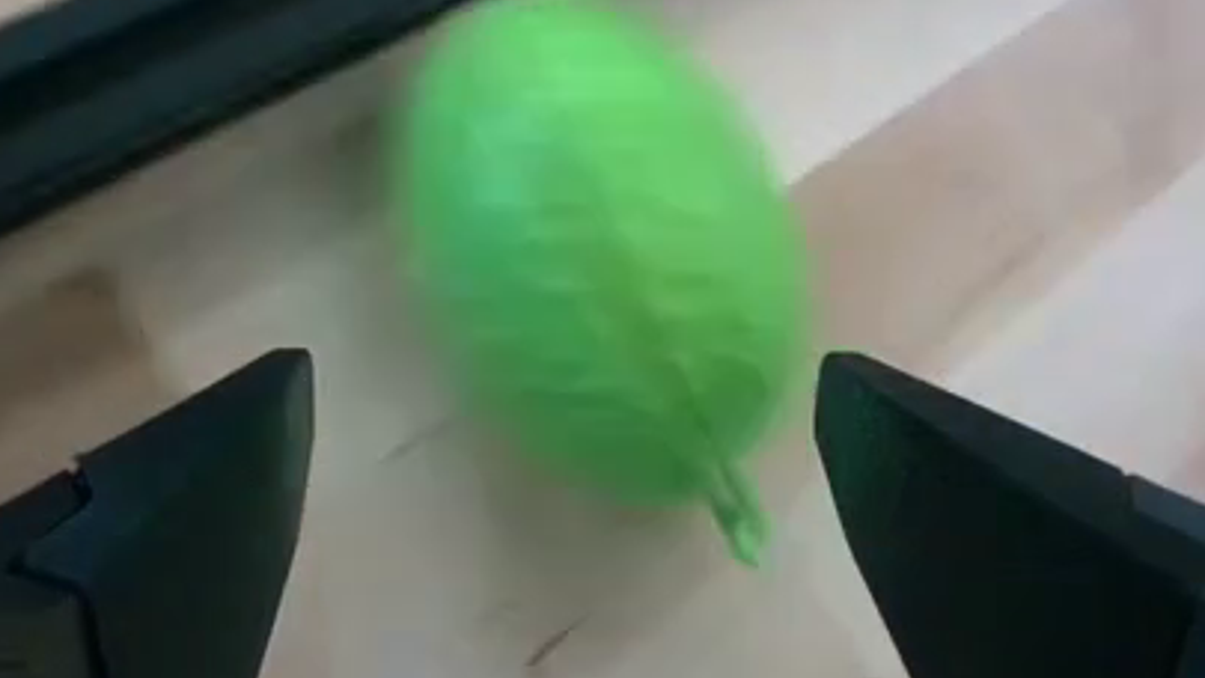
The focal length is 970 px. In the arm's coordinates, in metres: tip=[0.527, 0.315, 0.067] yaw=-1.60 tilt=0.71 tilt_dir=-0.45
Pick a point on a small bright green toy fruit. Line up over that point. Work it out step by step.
Small bright green toy fruit: pixel (599, 245)
Spot straight below the gripper: (568, 391)
Gap right in the image ≈ 0.002 m
Gap up in the image ≈ 0.015 m
Image right, in the arm's axes = (cos(yaw), sin(yaw)) = (cos(-1.60), sin(-1.60)) = (-0.029, -1.000)
Image up, in the arm's axes = (-sin(yaw), cos(yaw)) = (1.000, -0.029)
Move = gap right × image right + gap up × image up = 0.002 × (-0.029, -1.000) + 0.015 × (1.000, -0.029) = (0.015, -0.002) m
New position = tip + move = (0.527, 0.315) + (0.015, -0.002) = (0.542, 0.313) m
Distance to move = √(0.015² + (-0.002)²) = 0.015 m
Already lined up (within 0.02 m)? 0.015 < 0.02, so yes
